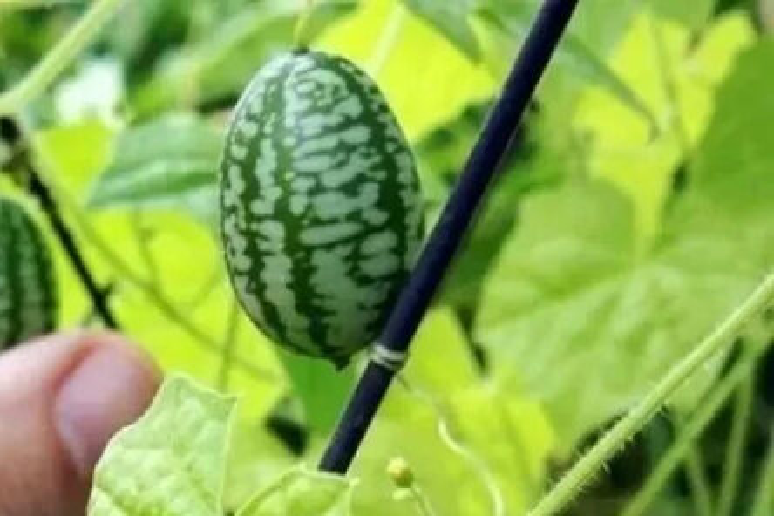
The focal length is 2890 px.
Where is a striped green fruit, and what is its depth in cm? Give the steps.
Position in the image: (318, 204)
Opposite edges: (307, 51), (328, 358)
Span in pixels = sqrt((328 - 307)^2 + (358 - 51)^2) = 308 px
Physical span ≈ 3.1 cm
Distance = focal length * physical span / span in pixels = 2890 * 3.1 / 308 = 29.1 cm
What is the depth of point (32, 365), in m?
0.363
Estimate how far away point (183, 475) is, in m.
0.281
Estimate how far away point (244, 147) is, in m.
0.293
